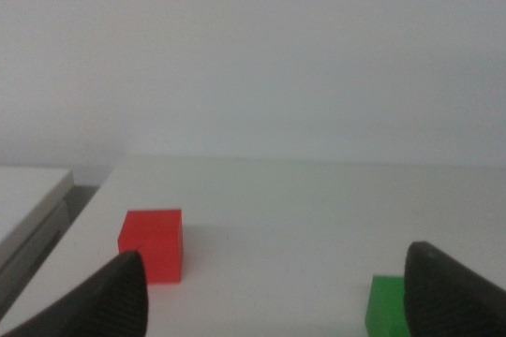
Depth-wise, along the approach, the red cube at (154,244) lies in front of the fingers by 22.2 centimeters.
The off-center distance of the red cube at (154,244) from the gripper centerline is 9.8 centimeters to the left.
